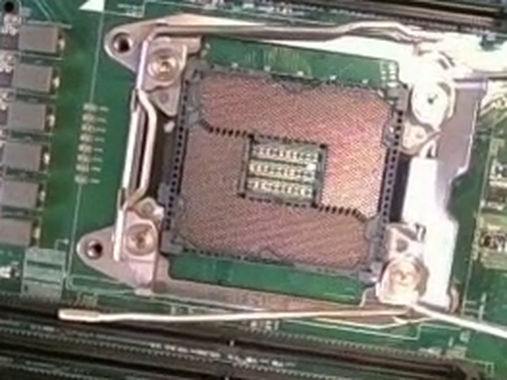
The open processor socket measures six centimetres across.
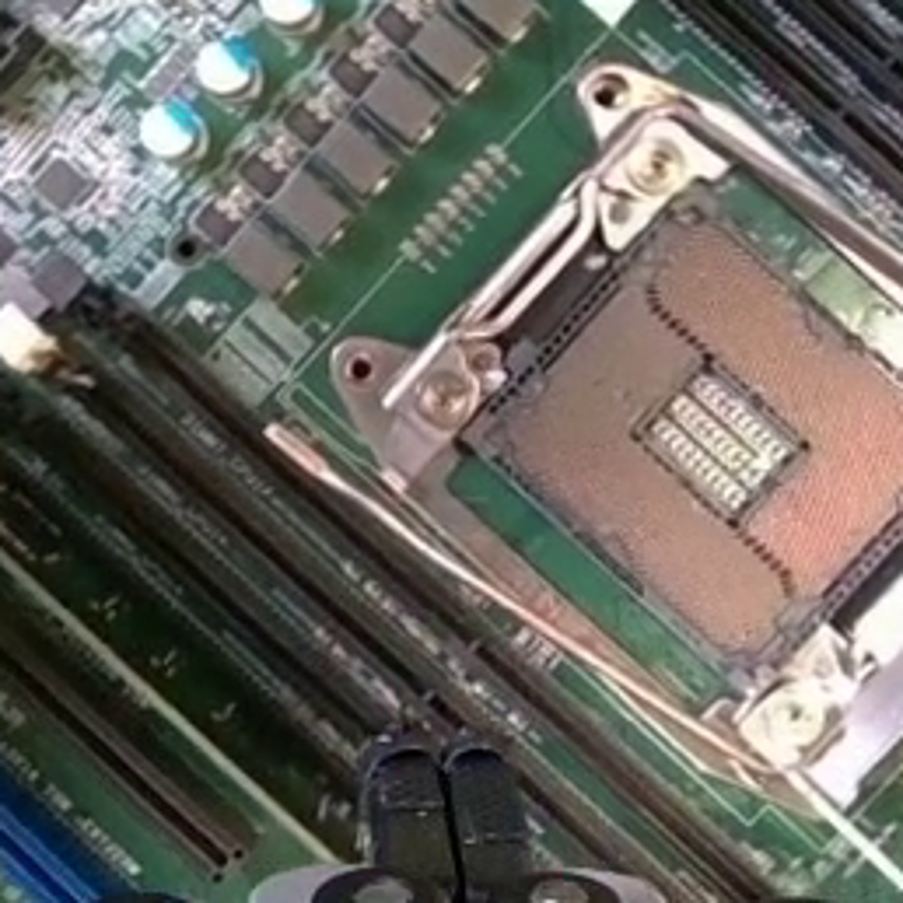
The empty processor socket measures six centimetres across.
